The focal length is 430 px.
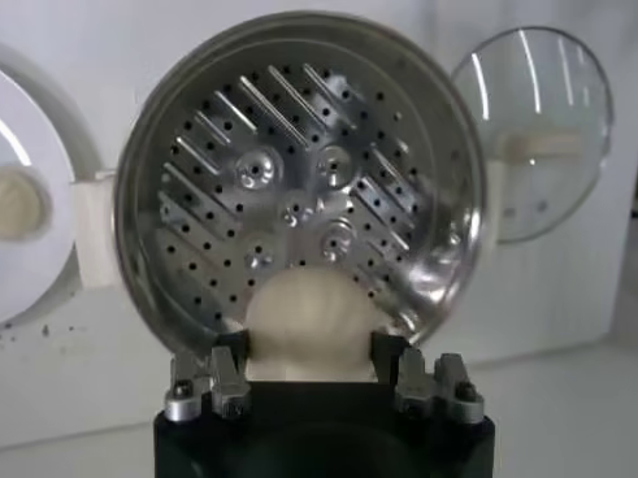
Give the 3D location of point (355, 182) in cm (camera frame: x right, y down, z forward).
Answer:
(3.3, -5.2, 39.8)

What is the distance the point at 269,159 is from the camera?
372mm

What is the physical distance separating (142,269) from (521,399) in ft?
1.782

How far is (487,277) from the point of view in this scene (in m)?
0.649

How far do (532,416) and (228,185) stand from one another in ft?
1.631

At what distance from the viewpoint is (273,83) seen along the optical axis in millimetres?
359

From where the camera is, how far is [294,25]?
11.46 inches

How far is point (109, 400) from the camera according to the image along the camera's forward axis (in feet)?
1.776

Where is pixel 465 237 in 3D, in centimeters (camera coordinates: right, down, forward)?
(12.7, -0.2, 38.0)

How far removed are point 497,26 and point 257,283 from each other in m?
0.450

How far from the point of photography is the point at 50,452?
52.6cm

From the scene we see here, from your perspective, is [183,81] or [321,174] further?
[321,174]

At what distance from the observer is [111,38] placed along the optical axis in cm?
44.0

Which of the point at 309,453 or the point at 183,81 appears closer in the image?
the point at 309,453

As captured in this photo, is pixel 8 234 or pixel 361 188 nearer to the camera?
pixel 361 188

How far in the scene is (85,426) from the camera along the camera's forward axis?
1.775 feet

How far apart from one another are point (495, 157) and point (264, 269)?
1.233ft

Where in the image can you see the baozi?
[309, 320]
